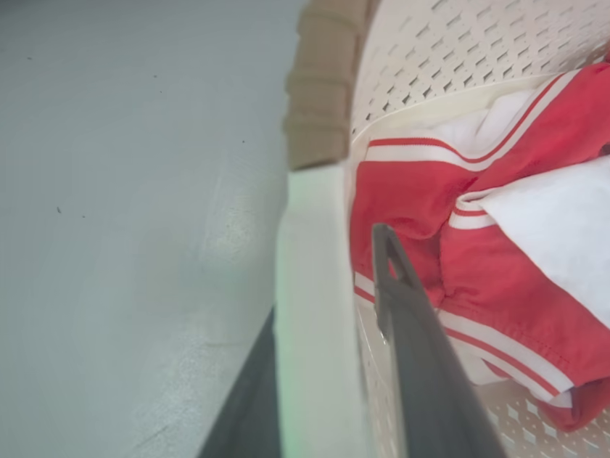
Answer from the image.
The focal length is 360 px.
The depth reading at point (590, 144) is 6.7 inches.
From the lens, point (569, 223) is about 6.3 inches away.
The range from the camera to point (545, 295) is 6.6 inches.
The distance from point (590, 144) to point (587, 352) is 4.4 inches.
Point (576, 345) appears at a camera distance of 6.2 inches.
